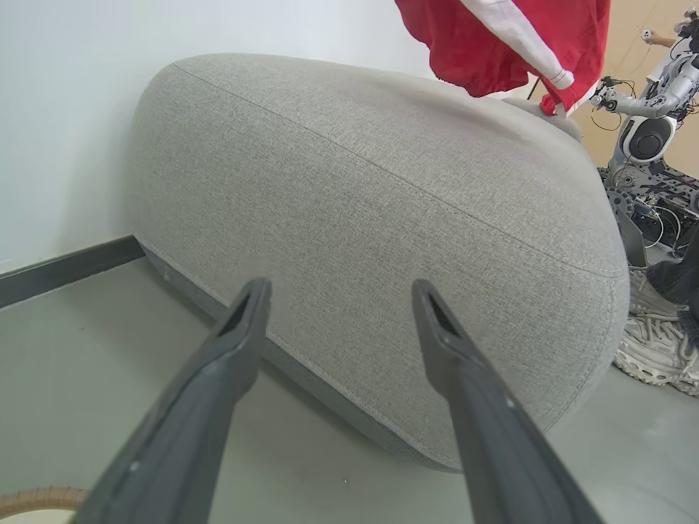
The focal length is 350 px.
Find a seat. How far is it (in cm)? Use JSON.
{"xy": [380, 189], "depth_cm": 28.6}
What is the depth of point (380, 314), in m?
0.30
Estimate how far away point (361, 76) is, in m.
0.43
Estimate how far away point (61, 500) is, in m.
0.20
